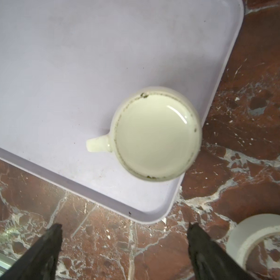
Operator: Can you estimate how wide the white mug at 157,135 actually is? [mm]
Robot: about 57 mm
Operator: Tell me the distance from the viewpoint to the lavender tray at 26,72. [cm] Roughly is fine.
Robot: about 23 cm
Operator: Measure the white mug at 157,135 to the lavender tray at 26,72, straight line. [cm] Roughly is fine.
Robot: about 22 cm
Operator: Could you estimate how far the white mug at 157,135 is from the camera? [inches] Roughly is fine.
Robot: about 4 in
